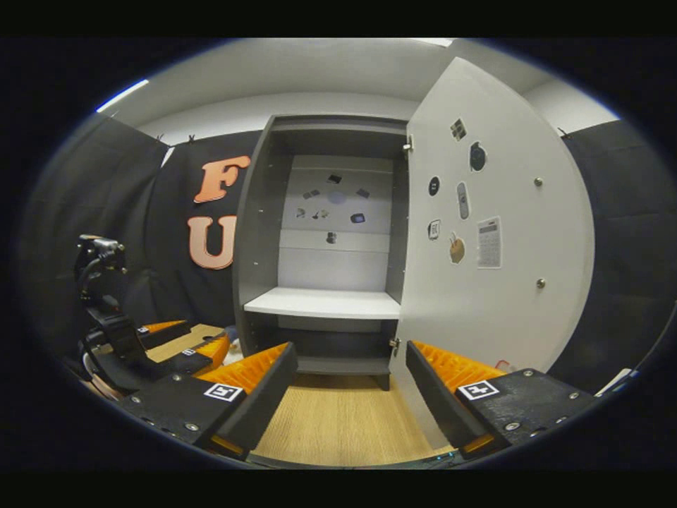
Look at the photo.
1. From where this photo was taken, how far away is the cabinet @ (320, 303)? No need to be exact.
Approximately 56 cm
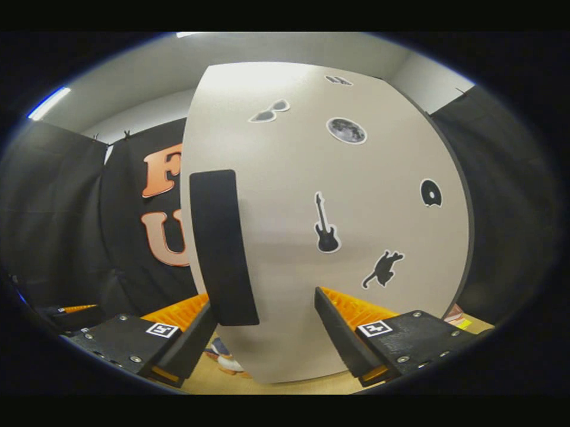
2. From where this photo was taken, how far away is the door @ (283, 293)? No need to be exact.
Approximately 16 cm
